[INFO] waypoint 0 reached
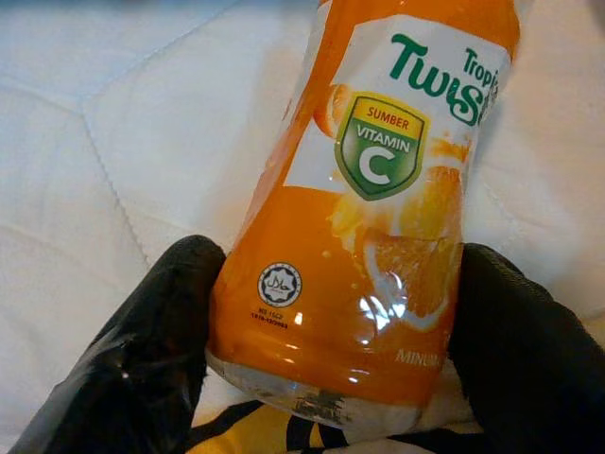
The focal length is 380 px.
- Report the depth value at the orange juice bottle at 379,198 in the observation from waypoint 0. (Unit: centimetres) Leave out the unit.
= 7.4
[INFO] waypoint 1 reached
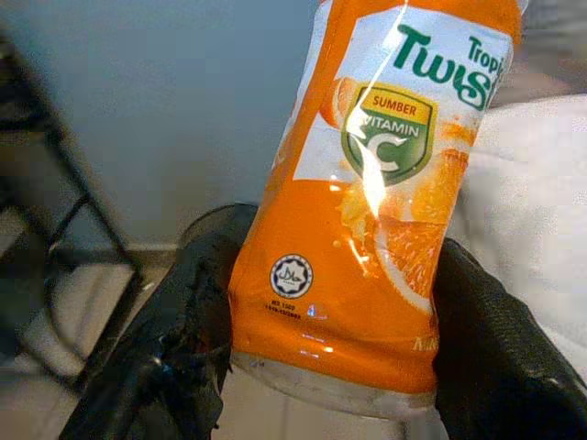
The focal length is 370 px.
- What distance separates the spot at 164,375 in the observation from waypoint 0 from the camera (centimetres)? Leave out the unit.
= 6.4
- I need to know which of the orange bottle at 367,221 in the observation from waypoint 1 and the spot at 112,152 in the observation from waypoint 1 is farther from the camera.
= spot at 112,152 in the observation from waypoint 1
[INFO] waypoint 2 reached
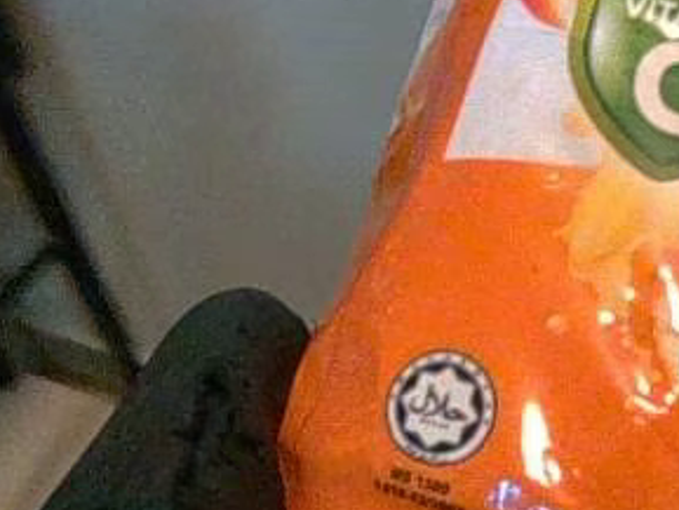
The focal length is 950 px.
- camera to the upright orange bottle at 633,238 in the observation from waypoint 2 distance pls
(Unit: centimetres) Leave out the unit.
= 7.1
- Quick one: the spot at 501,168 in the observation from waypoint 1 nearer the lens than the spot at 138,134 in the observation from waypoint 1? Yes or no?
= Yes.
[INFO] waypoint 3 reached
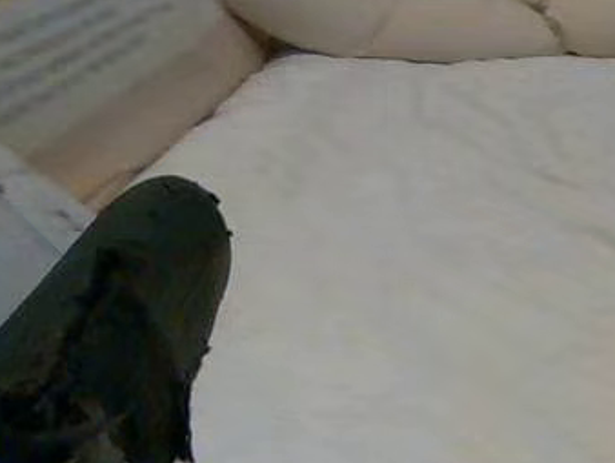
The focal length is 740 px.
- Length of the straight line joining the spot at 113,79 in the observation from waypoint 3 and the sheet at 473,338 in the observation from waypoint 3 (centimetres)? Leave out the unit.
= 48.3
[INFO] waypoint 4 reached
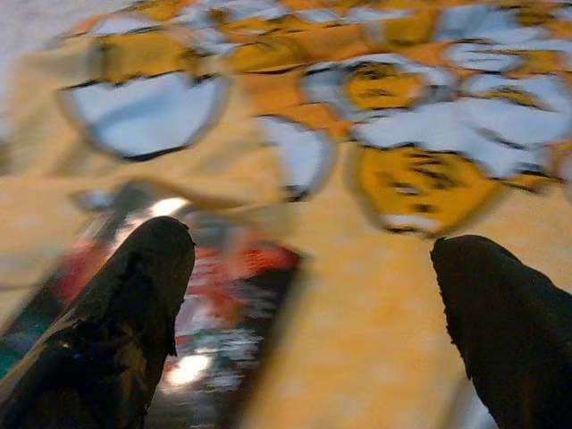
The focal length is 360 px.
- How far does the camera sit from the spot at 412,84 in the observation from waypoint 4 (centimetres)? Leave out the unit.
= 44.1
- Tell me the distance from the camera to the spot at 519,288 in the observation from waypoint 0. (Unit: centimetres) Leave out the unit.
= 7.3
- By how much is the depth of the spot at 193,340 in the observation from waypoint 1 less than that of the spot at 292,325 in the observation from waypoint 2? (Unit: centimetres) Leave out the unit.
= 2.9
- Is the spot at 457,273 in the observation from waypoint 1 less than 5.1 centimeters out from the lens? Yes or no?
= No.
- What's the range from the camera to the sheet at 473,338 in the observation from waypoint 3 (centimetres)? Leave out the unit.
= 48.9
